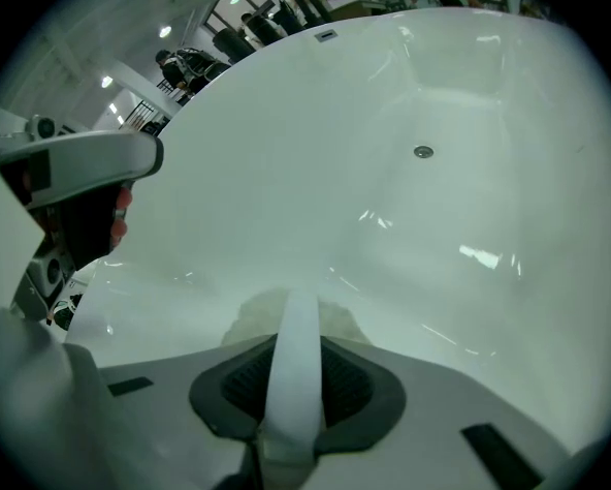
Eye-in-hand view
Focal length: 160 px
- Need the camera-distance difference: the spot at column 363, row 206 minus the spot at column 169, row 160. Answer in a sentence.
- The spot at column 363, row 206 sits deeper in the scene than the spot at column 169, row 160, by 23.8 centimetres.
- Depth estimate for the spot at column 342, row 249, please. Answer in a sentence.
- The distance between the lens and the spot at column 342, row 249 is 39.5 centimetres.
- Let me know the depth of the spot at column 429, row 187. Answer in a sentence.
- The distance between the lens and the spot at column 429, row 187 is 36.4 centimetres.
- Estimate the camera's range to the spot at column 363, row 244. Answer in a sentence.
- The camera sees the spot at column 363, row 244 at a depth of 39.1 centimetres.
